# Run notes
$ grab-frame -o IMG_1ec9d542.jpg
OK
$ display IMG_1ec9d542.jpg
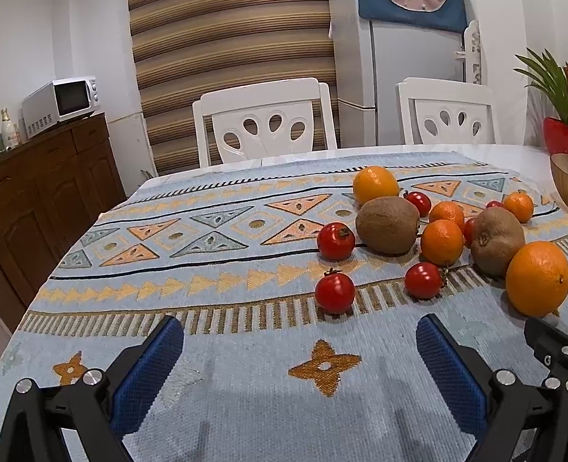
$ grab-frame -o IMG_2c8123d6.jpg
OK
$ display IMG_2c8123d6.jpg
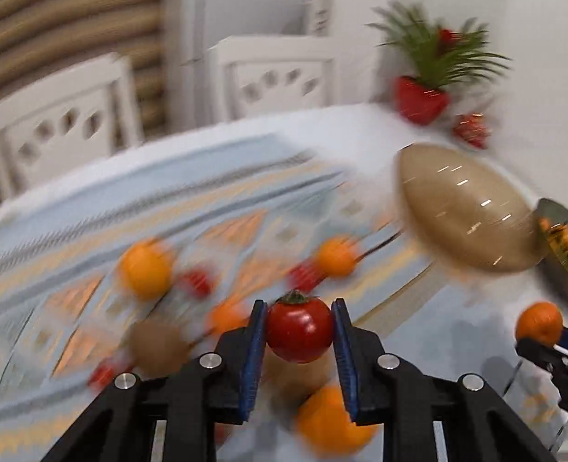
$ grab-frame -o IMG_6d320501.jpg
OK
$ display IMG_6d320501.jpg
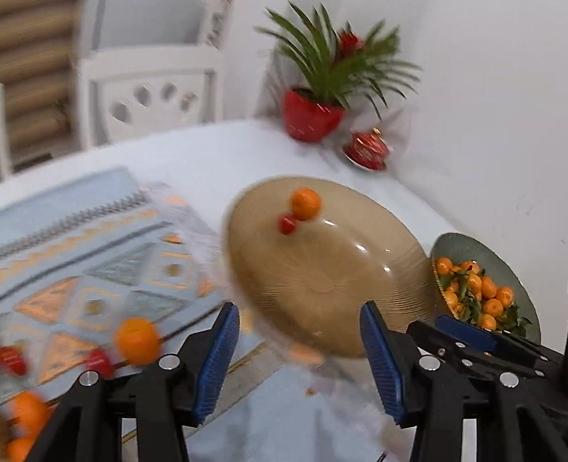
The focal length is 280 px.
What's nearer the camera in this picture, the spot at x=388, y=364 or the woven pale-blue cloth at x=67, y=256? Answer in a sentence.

Of the spot at x=388, y=364 and the woven pale-blue cloth at x=67, y=256, nearest the camera position is the spot at x=388, y=364.

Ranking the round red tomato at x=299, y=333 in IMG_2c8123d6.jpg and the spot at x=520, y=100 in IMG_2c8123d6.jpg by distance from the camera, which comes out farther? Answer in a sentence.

Measured from the camera, the farther of the round red tomato at x=299, y=333 in IMG_2c8123d6.jpg and the spot at x=520, y=100 in IMG_2c8123d6.jpg is the spot at x=520, y=100 in IMG_2c8123d6.jpg.

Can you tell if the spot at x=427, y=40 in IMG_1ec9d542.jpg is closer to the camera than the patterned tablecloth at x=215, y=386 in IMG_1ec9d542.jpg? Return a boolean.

False

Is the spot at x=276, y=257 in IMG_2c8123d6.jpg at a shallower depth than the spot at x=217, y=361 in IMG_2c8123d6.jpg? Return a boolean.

False

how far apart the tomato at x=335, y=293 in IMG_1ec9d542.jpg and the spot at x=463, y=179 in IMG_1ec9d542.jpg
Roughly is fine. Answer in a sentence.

Going straight from the tomato at x=335, y=293 in IMG_1ec9d542.jpg to the spot at x=463, y=179 in IMG_1ec9d542.jpg covers 32 centimetres.

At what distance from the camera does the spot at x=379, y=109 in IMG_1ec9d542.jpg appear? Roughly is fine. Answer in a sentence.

The image puts the spot at x=379, y=109 in IMG_1ec9d542.jpg at a depth of 111 centimetres.

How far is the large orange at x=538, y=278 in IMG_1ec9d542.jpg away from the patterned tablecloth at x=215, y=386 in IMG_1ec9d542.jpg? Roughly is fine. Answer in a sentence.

The actual distance between the large orange at x=538, y=278 in IMG_1ec9d542.jpg and the patterned tablecloth at x=215, y=386 in IMG_1ec9d542.jpg is close to 23 centimetres.

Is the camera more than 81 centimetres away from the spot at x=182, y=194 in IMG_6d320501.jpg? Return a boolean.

False

